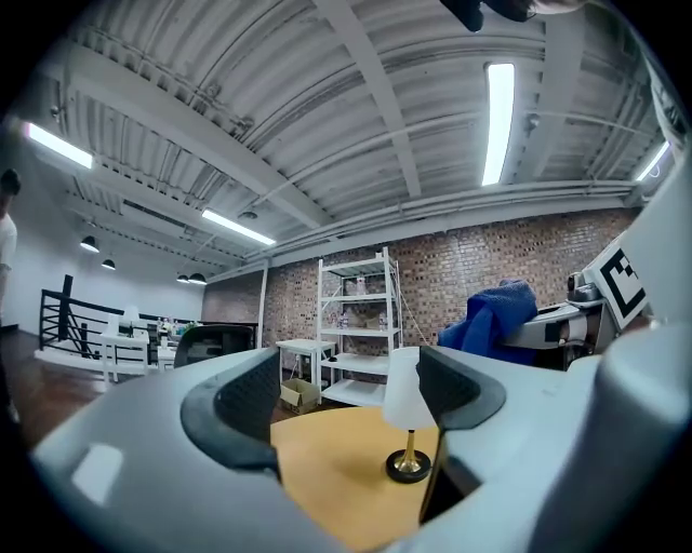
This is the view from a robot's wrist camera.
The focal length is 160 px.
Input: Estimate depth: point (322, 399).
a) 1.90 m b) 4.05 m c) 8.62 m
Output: a)
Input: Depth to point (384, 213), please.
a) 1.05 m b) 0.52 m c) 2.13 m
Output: c)
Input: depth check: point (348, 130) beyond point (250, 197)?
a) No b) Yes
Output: a)
